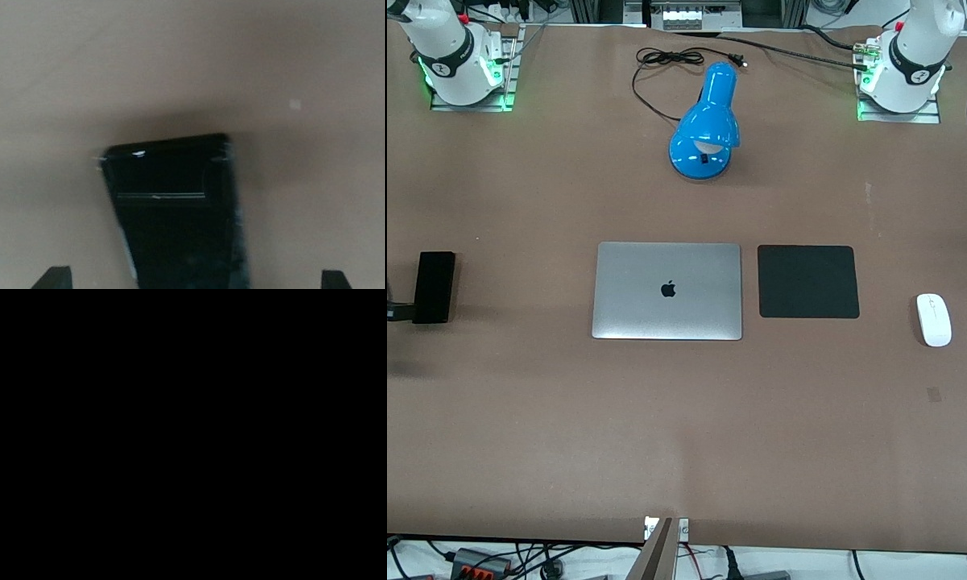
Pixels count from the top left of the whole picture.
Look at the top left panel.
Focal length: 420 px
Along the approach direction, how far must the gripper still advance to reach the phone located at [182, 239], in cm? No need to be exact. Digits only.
8
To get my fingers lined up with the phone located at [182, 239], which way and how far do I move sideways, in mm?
15 left
